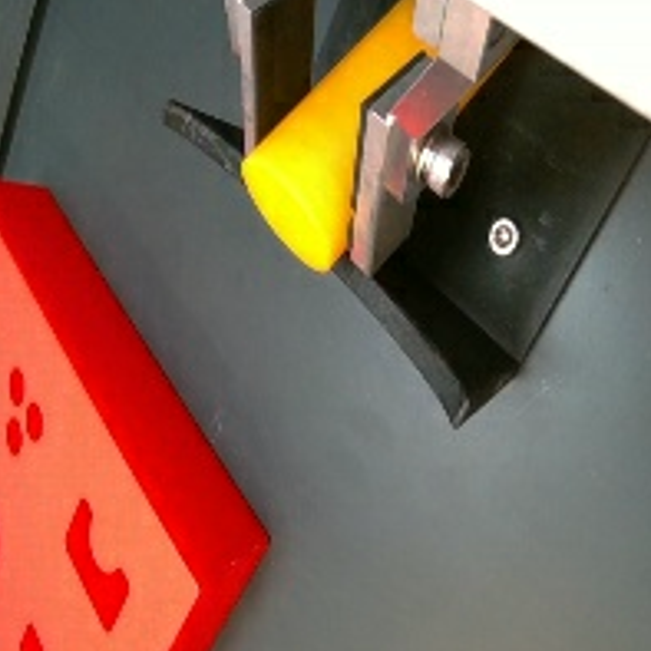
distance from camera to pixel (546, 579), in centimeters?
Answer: 18.8 cm.
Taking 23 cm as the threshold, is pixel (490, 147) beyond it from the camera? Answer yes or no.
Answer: No.
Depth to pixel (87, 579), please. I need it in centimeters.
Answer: 24.1 cm.
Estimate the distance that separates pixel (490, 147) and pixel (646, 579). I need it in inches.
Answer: 4.6 in.
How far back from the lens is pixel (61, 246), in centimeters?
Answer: 29.1 cm.
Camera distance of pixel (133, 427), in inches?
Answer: 9.3 in.
